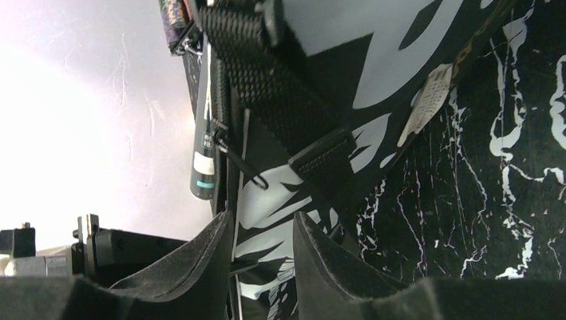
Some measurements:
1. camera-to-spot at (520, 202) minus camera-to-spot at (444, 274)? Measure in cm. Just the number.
-6.4
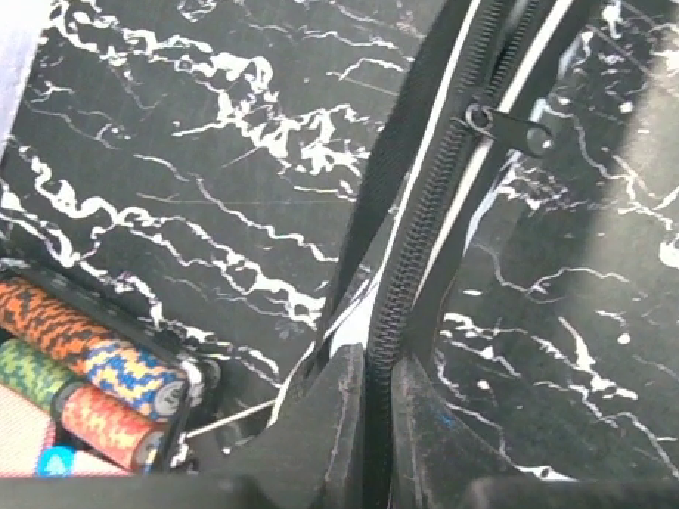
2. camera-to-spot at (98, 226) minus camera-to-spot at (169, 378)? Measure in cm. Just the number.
7.4
